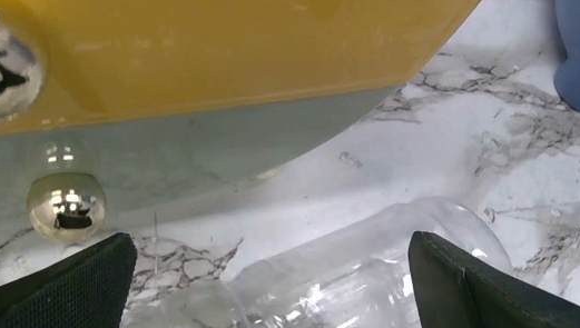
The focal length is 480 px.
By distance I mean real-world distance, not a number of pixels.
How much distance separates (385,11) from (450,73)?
18.3 cm

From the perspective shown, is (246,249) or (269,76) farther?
(246,249)

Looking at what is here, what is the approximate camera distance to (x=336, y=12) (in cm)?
11.1

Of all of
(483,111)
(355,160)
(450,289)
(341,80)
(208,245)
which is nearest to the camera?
(450,289)

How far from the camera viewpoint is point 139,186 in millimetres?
171

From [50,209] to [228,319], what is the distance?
0.09 meters

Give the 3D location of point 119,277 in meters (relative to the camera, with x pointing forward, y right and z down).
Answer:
(0.136, -0.048, 0.032)

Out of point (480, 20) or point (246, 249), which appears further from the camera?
point (480, 20)

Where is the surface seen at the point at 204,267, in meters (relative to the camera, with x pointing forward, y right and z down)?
(0.208, -0.037, 0.045)

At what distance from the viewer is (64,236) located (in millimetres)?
147

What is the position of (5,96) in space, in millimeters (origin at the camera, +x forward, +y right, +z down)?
(80, -47, -11)

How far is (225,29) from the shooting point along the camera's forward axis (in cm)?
10.5

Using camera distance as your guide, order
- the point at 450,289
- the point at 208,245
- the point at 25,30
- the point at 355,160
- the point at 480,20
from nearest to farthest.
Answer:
1. the point at 25,30
2. the point at 450,289
3. the point at 208,245
4. the point at 355,160
5. the point at 480,20

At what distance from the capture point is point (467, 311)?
102 mm

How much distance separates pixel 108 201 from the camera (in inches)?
6.91

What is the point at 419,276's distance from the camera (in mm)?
141

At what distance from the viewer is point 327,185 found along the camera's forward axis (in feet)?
0.78

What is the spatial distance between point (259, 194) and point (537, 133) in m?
0.17

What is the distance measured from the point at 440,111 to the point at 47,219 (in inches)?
8.17

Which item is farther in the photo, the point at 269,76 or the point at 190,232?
the point at 190,232

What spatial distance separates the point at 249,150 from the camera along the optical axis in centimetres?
16.8

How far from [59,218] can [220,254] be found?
0.269ft
